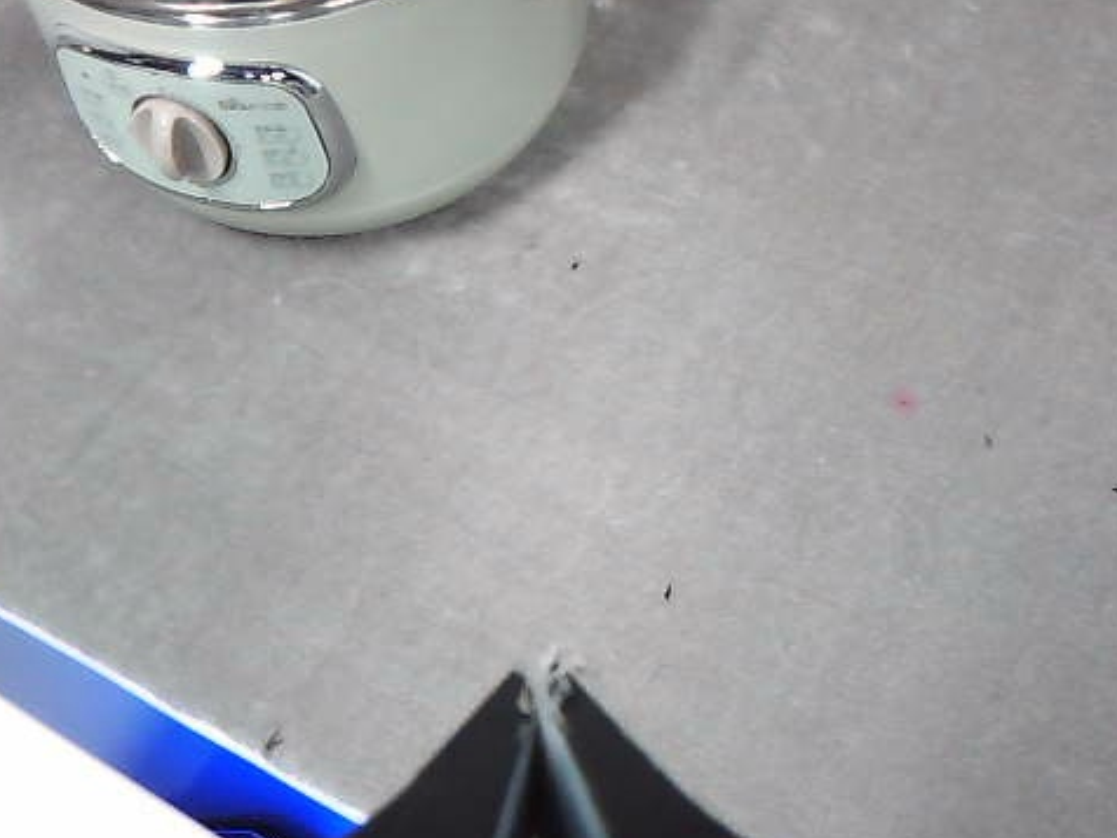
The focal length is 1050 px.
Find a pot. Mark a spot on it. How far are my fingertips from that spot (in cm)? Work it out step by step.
Where the fingertips would meet: at (548, 696), depth ≈ 13.4 cm
Pot: at (301, 73), depth ≈ 39.0 cm
Forward = object depth − fingertip depth = 39.0 − 13.4 = 25.6 cm
Right of the fingertips ≈ -9.1 cm
Down from the fingertips ≈ -17.9 cm
Total distance = √(forward² + right² + down²) = √(25.6² + (-9.1)² + (-17.9)²) = 32.5 cm
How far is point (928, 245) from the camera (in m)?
0.48
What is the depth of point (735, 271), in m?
0.48
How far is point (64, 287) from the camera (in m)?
0.49
